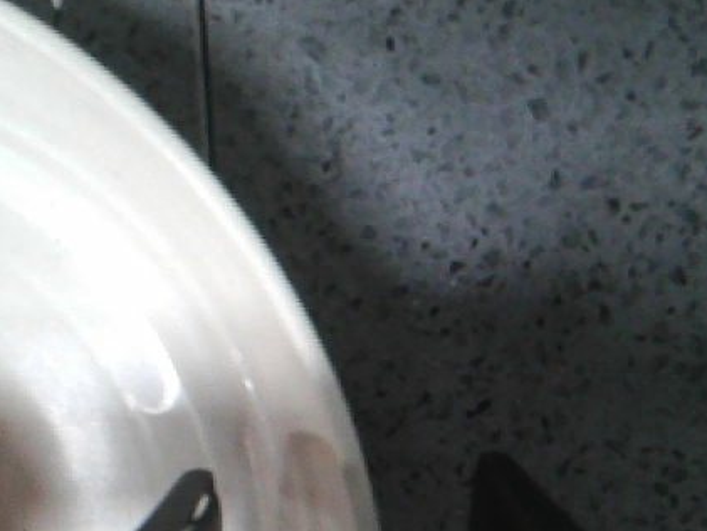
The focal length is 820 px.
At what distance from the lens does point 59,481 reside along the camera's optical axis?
0.471 feet

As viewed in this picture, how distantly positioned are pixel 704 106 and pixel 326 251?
6.2cm

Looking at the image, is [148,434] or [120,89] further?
[148,434]

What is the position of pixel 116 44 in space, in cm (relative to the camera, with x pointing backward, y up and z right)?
(-13.9, 3.6, -3.9)

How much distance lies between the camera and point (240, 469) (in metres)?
0.134

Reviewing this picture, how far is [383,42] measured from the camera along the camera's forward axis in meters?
0.133

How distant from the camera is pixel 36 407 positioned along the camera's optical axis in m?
0.143

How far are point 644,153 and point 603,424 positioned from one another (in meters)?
0.043

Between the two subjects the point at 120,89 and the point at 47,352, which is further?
the point at 47,352

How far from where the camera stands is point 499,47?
132 mm

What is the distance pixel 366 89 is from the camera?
0.440ft

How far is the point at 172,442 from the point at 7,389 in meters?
0.031

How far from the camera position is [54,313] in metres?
0.142

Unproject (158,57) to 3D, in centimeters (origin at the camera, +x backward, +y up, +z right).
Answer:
(-13.8, 3.4, -3.2)

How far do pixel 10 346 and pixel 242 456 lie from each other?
46 mm

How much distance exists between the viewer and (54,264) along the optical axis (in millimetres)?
140

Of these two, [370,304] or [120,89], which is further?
[370,304]

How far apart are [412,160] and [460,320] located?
2.7 cm

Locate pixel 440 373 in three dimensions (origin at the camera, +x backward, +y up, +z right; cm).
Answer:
(-13.6, -1.8, 1.4)

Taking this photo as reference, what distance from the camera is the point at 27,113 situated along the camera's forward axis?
0.126 m

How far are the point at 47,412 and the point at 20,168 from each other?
4.2 cm
